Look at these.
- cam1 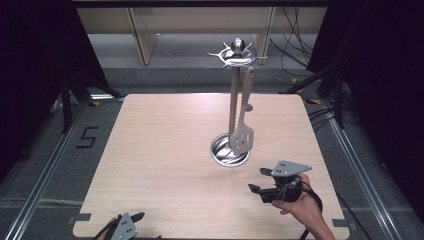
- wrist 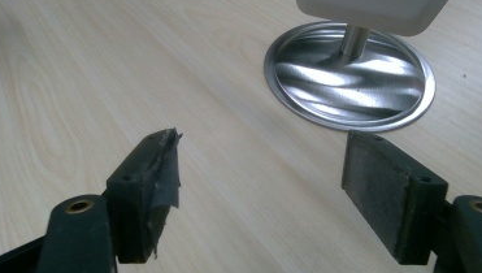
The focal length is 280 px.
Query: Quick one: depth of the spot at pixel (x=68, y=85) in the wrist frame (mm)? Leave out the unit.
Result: 257
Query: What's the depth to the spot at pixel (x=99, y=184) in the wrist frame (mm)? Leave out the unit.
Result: 198
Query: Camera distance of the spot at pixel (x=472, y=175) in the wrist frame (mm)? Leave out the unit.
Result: 195
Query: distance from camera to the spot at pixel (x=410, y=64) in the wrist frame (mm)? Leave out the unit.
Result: 251
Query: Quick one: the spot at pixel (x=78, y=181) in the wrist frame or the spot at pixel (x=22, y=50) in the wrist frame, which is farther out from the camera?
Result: spot at pixel (x=22, y=50) in the wrist frame
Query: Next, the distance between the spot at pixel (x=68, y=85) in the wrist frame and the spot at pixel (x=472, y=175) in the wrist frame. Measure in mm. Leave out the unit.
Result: 333
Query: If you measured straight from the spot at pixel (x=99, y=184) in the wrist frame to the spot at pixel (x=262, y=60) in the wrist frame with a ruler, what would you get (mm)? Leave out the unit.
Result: 175
